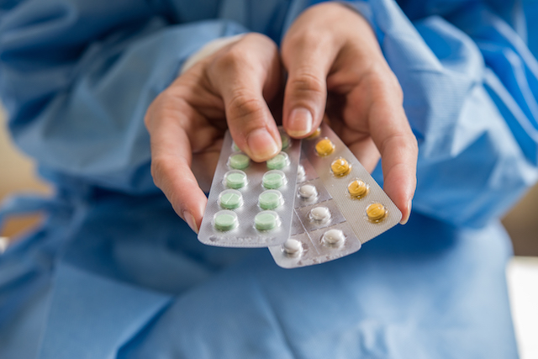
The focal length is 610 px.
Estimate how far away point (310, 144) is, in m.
0.360
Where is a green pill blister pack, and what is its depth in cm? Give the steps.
Position in the image: (251, 197)
Edges: (221, 245), (288, 136)
Span in pixels = √((288 − 221)² + (245 − 136)²) = 128 px
True span ≈ 6.8 cm
Depth = focal length × true span / span in pixels = 610 × 6.8 / 128 = 32.4 cm
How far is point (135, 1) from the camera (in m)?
0.484
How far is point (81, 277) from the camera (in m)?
0.418
